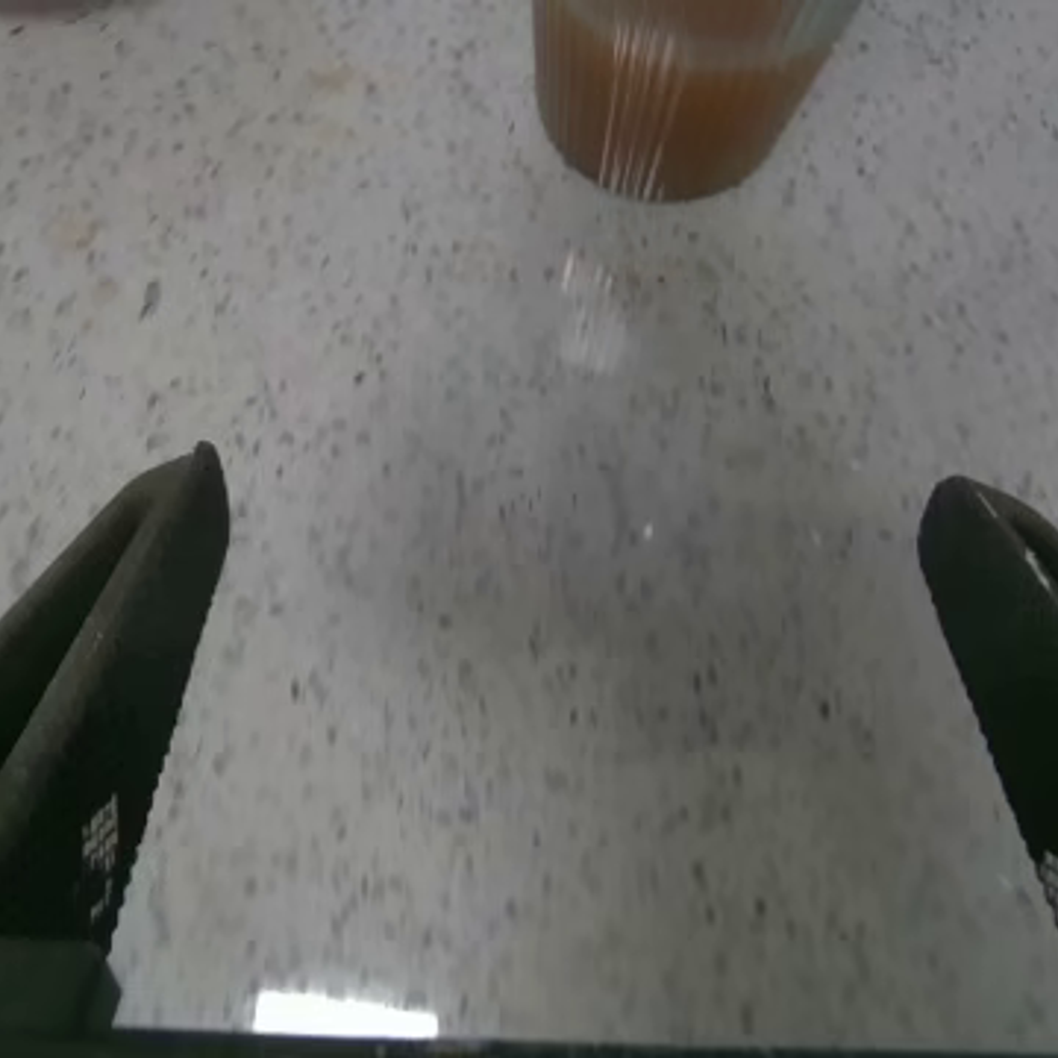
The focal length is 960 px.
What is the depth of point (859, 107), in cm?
26.2
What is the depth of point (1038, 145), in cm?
26.0
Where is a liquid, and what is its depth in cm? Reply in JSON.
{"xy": [671, 83], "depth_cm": 20.6}
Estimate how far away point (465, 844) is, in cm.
22.4
